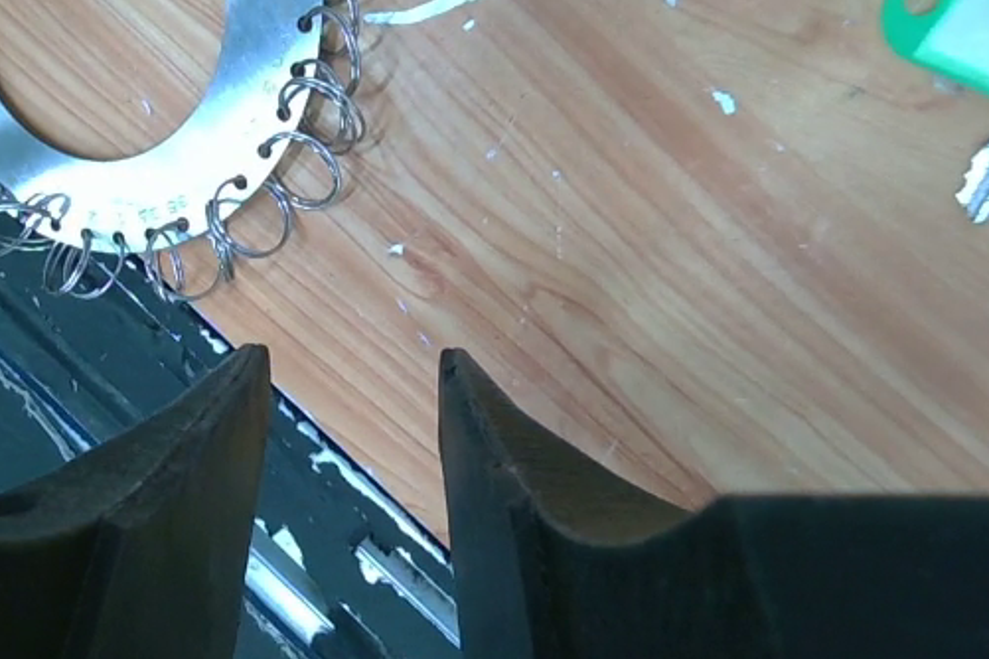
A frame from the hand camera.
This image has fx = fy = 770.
Operator: Sideways move to line up with the green-tagged key at pixel (954, 6), please.
Robot: 4.7 in to the right, roughly.
Operator: how much further does the gripper need to advance to be level with the green-tagged key at pixel (954, 6)
Robot: Approx. 2.2 in.
